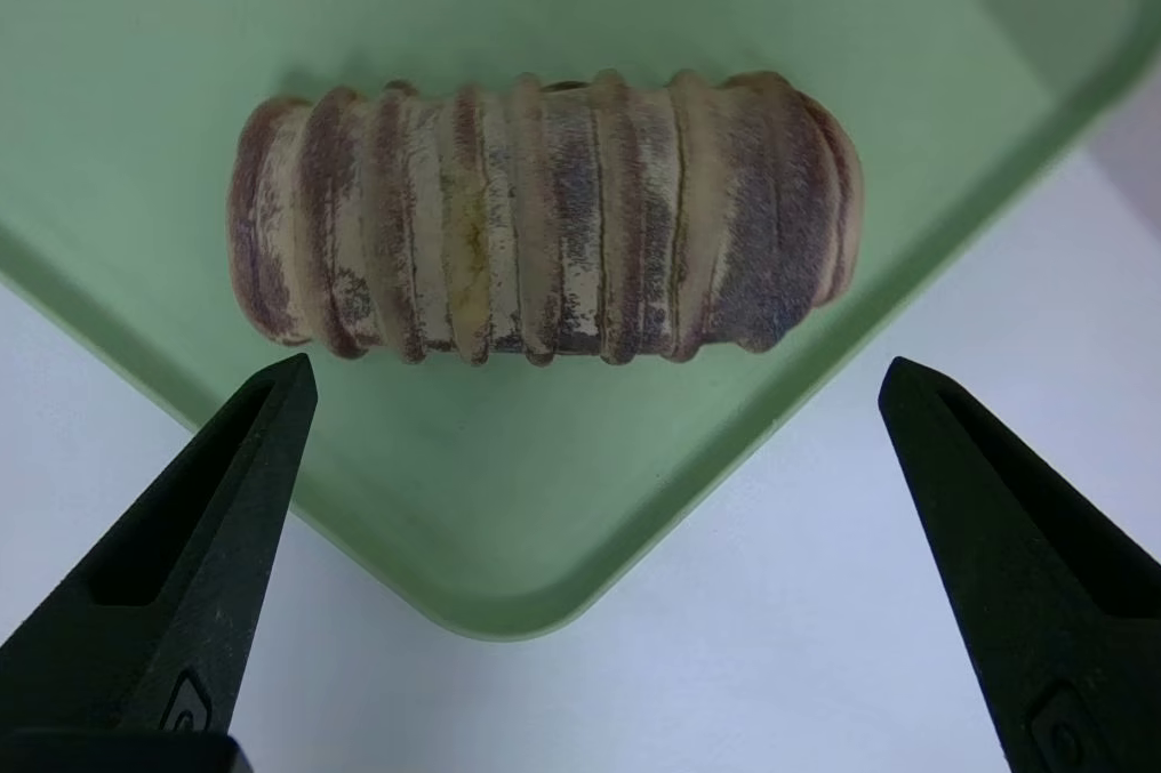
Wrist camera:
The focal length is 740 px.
Identify the direction, left or right, in which the bare green tray at column 40, row 117 must move to be horizontally centred in the picture.
=> Right.
Taking the striped bread roll as the fixed target, in which direction, right or left, must the bare green tray at column 40, row 117 travel within the frame?
=> Right.
Is the striped bread roll too wide to fit between gripper fingers that open to 3.8 centimeters?
=> Yes.
